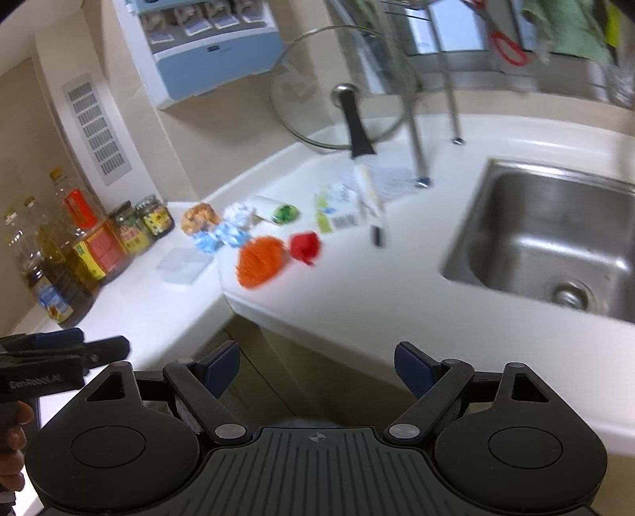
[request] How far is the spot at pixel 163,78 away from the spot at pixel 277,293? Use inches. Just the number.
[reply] 15.6
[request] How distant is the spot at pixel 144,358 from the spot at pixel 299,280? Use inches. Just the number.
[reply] 8.8
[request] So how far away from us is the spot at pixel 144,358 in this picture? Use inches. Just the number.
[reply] 12.7
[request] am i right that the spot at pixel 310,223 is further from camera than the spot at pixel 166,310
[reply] yes
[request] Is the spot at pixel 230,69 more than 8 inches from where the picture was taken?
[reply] yes
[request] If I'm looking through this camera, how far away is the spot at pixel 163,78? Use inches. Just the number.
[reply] 14.0
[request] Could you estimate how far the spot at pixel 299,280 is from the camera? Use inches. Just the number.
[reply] 13.6
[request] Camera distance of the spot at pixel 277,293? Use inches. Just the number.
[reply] 13.4
